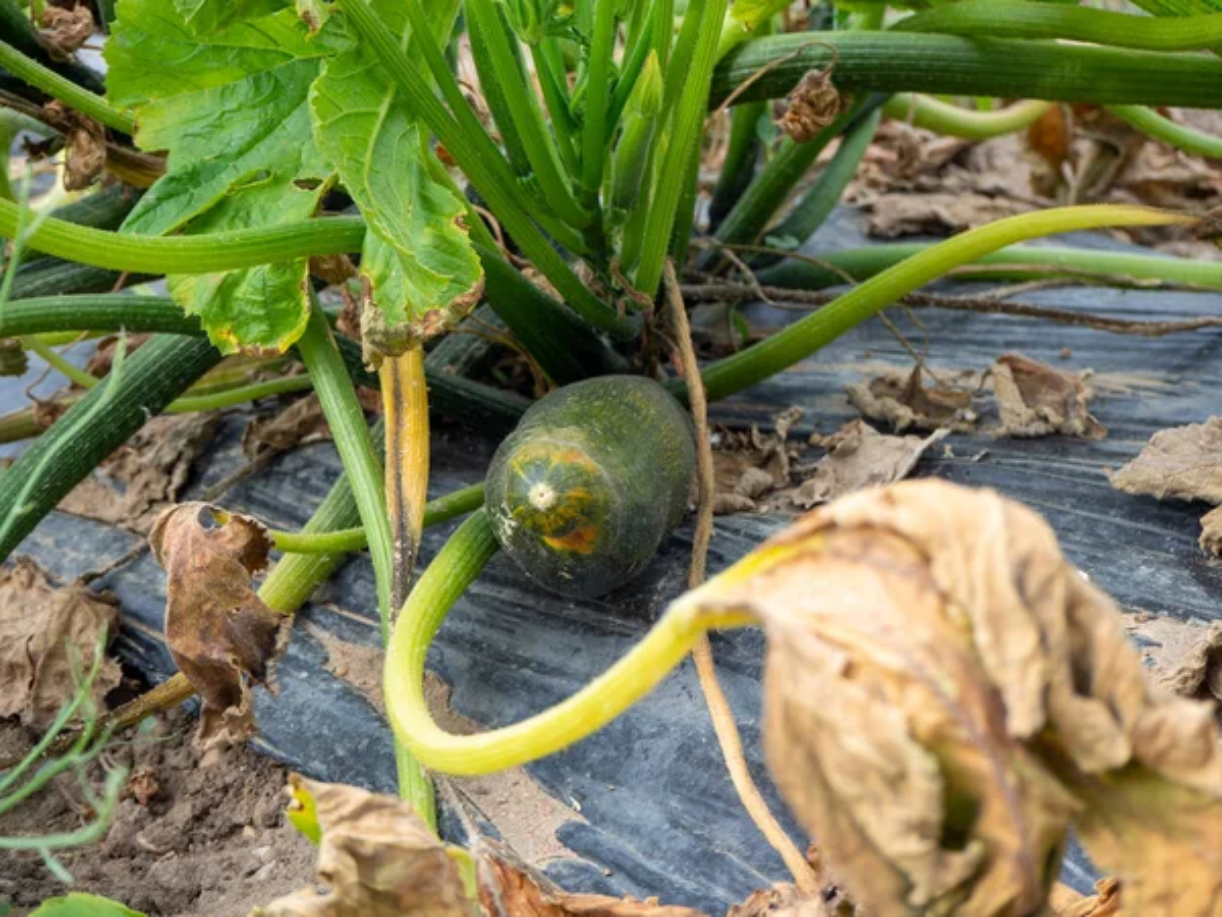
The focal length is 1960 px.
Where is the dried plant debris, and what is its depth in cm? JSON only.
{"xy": [218, 612], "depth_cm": 80.8}
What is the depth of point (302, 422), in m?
1.101
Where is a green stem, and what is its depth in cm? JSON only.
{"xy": [909, 282], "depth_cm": 99.0}
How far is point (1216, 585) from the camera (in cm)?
85.3
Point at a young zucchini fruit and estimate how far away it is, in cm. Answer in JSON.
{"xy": [591, 483], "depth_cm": 83.6}
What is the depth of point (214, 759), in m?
0.920
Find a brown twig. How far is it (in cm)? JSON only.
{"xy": [701, 646], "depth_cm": 83.1}
